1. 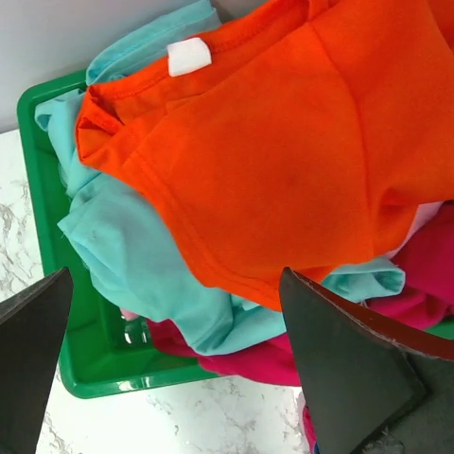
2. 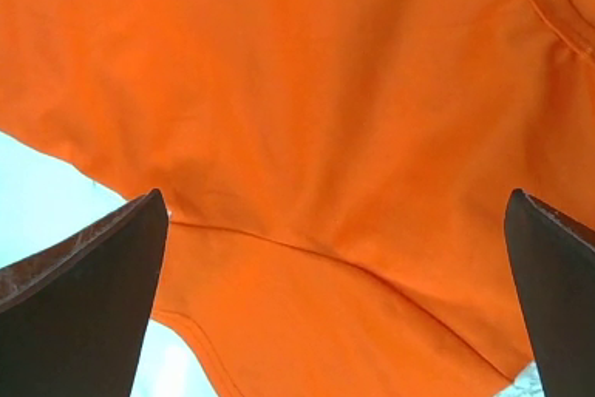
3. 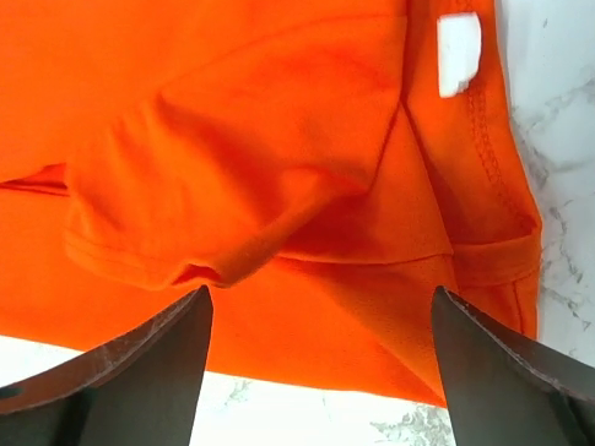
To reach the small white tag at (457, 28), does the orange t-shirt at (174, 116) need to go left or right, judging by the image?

right

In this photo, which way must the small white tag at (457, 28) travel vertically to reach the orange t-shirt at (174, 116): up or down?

down

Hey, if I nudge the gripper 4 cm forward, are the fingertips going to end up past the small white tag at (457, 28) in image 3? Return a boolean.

false

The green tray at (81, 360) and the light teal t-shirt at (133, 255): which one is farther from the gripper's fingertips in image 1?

the green tray

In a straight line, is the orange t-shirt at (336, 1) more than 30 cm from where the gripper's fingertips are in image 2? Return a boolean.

false

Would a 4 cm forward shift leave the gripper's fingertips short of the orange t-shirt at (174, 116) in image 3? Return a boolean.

true

